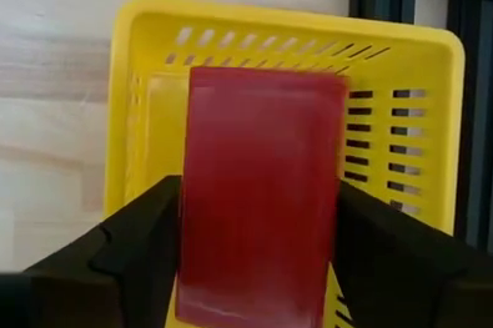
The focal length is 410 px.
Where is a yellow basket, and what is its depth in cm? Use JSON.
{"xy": [398, 60], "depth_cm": 14.6}
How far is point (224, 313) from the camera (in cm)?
9.3
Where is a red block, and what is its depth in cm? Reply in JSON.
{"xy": [260, 182], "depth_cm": 8.9}
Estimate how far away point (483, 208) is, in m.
0.19
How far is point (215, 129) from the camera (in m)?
0.09
